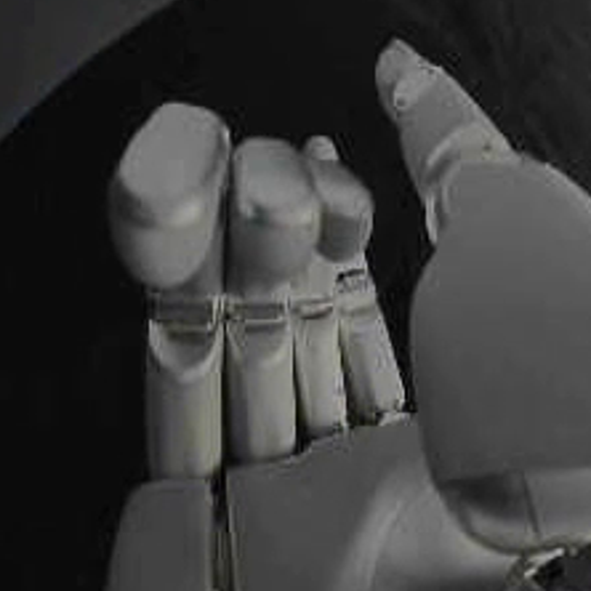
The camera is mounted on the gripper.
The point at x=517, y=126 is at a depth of 76.8 cm.
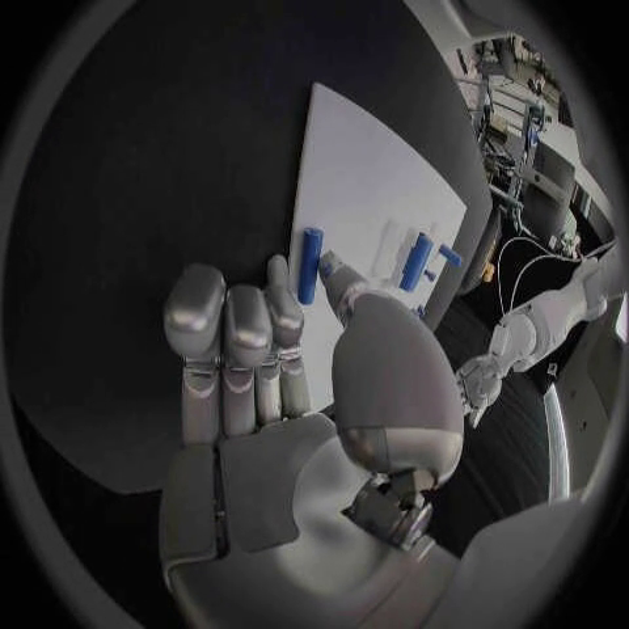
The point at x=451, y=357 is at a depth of 120.9 cm.
